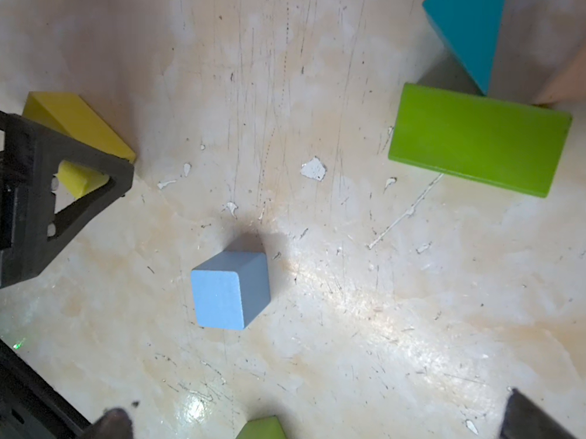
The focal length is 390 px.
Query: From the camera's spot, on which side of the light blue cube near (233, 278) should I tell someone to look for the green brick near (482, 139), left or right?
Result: right
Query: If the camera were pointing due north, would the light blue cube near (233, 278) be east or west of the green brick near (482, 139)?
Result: west
